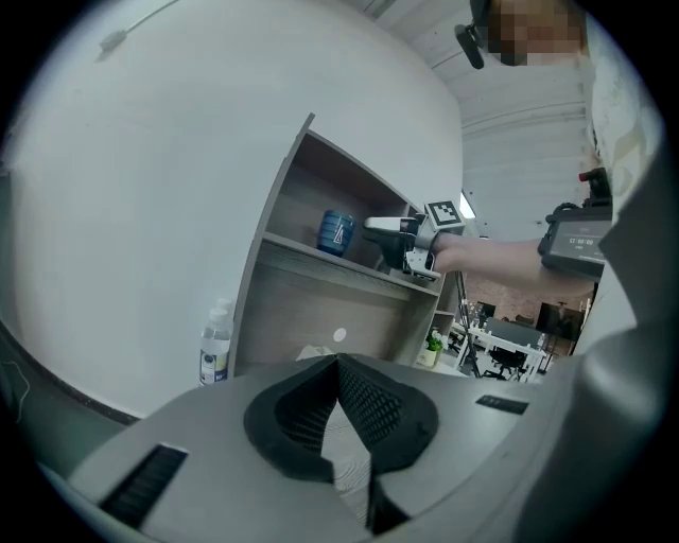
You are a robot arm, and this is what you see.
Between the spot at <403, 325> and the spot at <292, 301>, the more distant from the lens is the spot at <403, 325>.
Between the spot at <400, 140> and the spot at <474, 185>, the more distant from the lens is the spot at <474, 185>.
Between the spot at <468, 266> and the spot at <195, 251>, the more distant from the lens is the spot at <195, 251>.
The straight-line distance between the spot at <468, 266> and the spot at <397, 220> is 15 cm.
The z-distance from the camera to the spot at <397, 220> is 29 cm.
